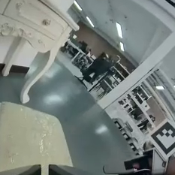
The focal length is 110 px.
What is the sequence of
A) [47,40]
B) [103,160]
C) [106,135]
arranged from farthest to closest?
1. [106,135]
2. [103,160]
3. [47,40]

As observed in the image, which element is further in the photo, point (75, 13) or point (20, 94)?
point (75, 13)

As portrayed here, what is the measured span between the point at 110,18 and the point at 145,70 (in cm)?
355.1

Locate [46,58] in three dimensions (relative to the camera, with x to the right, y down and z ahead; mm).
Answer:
(-268, -208, 763)

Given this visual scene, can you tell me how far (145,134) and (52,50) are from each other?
3.125 meters

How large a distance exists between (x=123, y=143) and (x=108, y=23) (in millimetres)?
5329

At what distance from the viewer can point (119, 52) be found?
6990 millimetres

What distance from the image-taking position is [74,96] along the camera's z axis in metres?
2.013

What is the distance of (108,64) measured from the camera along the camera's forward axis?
3408 mm

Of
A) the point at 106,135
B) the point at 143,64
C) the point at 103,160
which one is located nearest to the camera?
the point at 103,160

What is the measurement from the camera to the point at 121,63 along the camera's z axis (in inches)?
284.20

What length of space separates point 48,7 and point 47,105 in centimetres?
98.2

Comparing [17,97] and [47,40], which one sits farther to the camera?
[17,97]

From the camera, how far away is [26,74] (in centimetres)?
128.1

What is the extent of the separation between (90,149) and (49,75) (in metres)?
1.347

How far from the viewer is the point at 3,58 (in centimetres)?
89.2

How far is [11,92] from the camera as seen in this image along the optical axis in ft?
2.839

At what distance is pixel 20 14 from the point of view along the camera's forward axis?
37.9 centimetres

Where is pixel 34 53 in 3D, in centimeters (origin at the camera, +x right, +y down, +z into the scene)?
(-57.1, -40.7, 119.2)

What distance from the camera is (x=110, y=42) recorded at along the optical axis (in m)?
6.916

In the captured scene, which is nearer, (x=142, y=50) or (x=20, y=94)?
(x=20, y=94)

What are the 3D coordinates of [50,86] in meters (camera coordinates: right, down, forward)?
(-0.521, -0.021, 1.602)

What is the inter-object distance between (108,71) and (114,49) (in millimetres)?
4143
